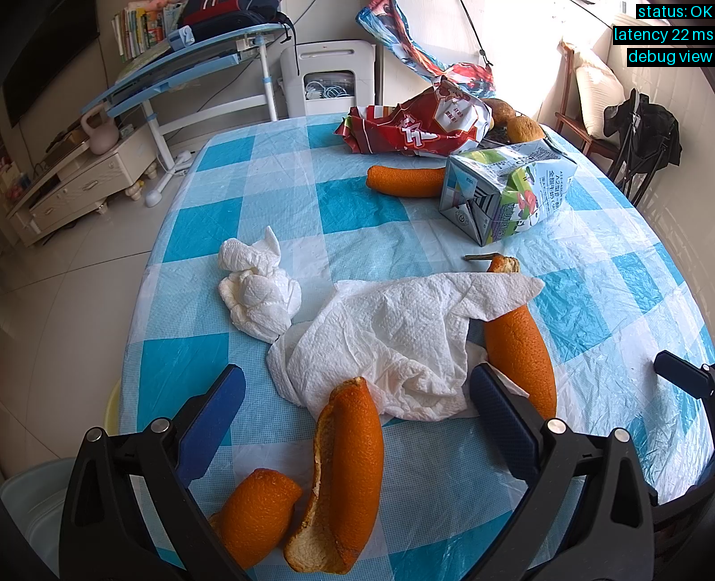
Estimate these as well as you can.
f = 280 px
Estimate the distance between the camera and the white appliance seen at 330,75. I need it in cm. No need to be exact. 83
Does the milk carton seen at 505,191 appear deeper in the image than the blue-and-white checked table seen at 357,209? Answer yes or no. No.
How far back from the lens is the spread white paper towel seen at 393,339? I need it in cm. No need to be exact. 11
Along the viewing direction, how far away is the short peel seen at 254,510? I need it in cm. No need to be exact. 6
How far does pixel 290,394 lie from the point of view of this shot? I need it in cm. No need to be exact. 11
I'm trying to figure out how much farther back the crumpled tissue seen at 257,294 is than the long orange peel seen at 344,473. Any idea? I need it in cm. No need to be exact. 4
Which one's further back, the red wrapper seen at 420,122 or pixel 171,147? pixel 171,147
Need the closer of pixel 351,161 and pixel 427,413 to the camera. pixel 427,413
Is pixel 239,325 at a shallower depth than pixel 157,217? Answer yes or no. Yes.
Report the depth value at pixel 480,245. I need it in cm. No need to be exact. 16
